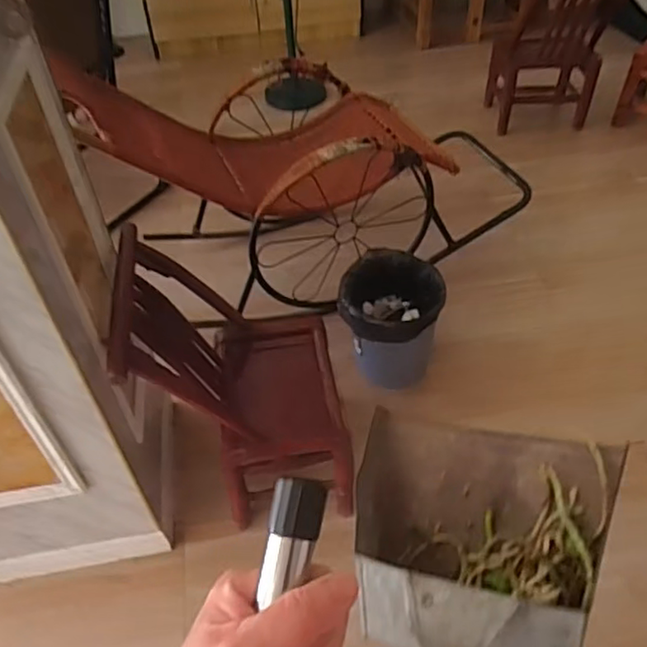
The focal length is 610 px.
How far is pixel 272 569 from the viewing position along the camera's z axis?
0.261 metres

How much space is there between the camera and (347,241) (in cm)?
173.1

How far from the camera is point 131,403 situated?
1.303m

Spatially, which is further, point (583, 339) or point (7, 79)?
point (583, 339)

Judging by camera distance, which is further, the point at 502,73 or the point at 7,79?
the point at 502,73

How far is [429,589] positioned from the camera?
692 millimetres

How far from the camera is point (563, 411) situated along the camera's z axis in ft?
5.187

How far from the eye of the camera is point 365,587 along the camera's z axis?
2.460 ft

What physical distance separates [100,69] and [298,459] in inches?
56.35

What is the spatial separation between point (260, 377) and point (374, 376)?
0.384 meters

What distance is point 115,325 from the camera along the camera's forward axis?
3.518ft

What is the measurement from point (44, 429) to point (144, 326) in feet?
0.812

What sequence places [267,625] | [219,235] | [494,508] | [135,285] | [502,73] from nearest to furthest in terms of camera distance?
[267,625] → [494,508] → [135,285] → [219,235] → [502,73]

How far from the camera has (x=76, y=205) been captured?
1.085m

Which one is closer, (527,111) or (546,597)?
(546,597)

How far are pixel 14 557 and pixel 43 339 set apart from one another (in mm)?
648

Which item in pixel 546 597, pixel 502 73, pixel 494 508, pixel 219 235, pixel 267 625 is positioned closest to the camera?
pixel 267 625

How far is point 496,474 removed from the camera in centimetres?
83.6

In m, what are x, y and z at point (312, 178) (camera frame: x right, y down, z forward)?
(-0.028, -0.361, 1.528)

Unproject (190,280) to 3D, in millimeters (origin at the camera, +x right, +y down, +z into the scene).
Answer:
(-292, -93, 1343)

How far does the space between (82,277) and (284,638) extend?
3.345 ft

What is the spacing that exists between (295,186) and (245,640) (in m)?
1.378

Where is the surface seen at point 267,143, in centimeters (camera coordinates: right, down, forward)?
(-17.7, -57.2, 194.3)
